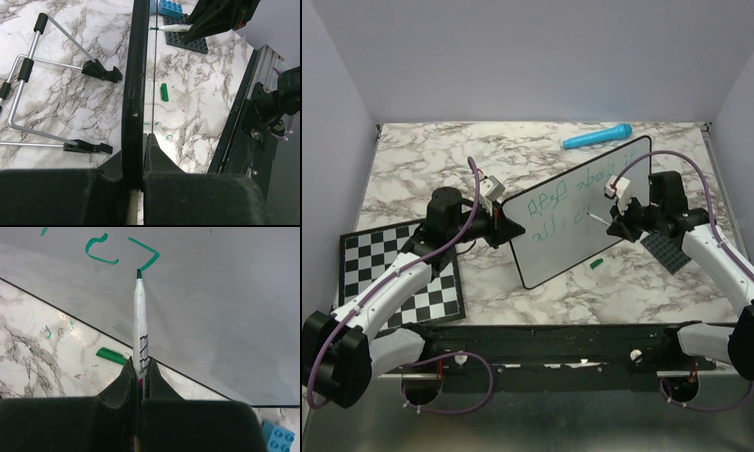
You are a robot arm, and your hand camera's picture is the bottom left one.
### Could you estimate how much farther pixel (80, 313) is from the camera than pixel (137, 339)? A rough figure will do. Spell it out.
one hundred twenty-one millimetres

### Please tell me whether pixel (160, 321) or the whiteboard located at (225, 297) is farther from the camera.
pixel (160, 321)

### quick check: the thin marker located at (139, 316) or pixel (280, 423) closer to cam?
the thin marker located at (139, 316)

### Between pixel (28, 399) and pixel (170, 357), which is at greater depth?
pixel (170, 357)

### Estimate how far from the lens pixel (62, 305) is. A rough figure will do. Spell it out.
two hundred forty-one millimetres

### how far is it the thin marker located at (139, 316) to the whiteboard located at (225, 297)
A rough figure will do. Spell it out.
fifty-five millimetres

